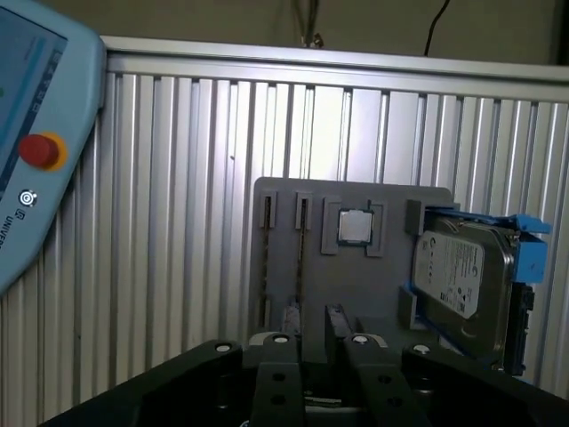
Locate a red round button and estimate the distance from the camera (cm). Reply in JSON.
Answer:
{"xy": [40, 149], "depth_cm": 31.6}

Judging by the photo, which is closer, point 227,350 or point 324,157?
point 227,350

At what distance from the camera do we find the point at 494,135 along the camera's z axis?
0.371 m

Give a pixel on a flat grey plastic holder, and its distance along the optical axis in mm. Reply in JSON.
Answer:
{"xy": [356, 284], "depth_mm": 374}

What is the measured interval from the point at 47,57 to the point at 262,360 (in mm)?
369

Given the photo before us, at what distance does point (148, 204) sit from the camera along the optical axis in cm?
37.2

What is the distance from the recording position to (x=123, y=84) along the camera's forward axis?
36.5 centimetres

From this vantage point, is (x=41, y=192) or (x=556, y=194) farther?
(x=556, y=194)

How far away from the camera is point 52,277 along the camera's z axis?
37.8 centimetres

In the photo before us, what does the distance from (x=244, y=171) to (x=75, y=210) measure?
0.187m

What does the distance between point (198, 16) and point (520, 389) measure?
106.4cm

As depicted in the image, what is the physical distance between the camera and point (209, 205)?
0.375 m

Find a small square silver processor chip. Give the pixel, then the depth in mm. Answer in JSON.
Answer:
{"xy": [356, 227], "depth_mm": 358}

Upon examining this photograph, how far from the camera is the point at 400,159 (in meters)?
0.370

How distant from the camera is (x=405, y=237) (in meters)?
0.369

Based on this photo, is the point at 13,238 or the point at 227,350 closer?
the point at 227,350

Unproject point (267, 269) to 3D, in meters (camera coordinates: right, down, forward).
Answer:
(-0.019, 0.054, 0.371)

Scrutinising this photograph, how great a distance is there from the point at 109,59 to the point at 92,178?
124 mm

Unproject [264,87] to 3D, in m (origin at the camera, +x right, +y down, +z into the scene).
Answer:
(-0.021, -0.135, 0.363)

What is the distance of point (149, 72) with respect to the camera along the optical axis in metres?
0.360
